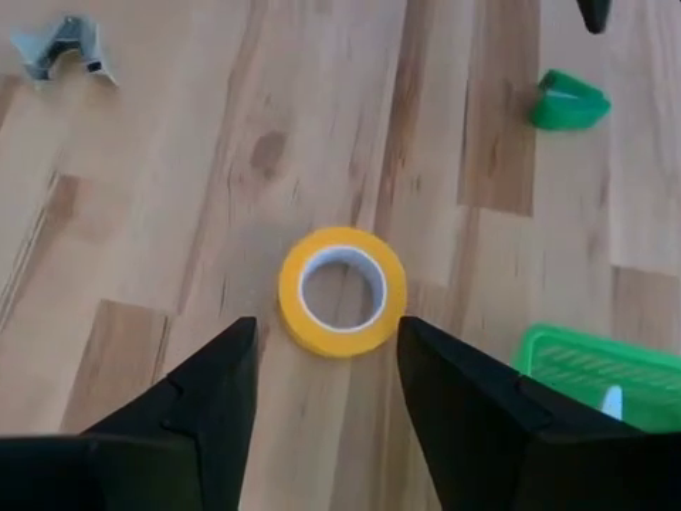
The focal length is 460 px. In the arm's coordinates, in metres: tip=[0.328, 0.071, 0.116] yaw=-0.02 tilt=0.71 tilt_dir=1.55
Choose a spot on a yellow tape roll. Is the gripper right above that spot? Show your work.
Yellow tape roll: at (342, 290)
Spot straight below the gripper: (312, 382)
Gap right in the image ≈ 0.016 m
Gap up in the image ≈ 0.047 m
Image right, in the arm's axes = (cos(yaw), sin(yaw)) = (cos(-0.02), sin(-0.02)) = (1.000, -0.020)
Image up, in the arm's axes = (-sin(yaw), cos(yaw)) = (0.020, 1.000)
Move = gap right · image right + gap up · image up = 0.016 · (1.000, -0.020) + 0.047 · (0.020, 1.000) = (0.017, 0.047) m
Target = tip + move = (0.328, 0.071) + (0.017, 0.047) = (0.345, 0.118) m
Length of the move = √(0.017² + 0.047²) = 0.050 m
Lined up (within 0.02 m)? 0.050 ≥ 0.02, so no
